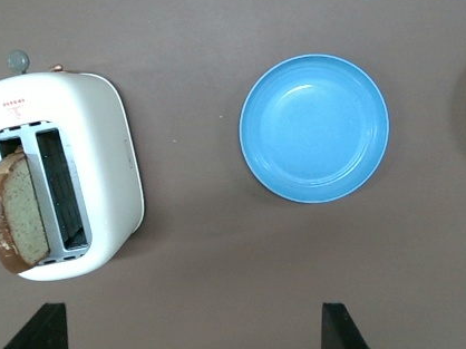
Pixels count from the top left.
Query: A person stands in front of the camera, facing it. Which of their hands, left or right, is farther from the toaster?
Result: left
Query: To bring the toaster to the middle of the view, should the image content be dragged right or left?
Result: right
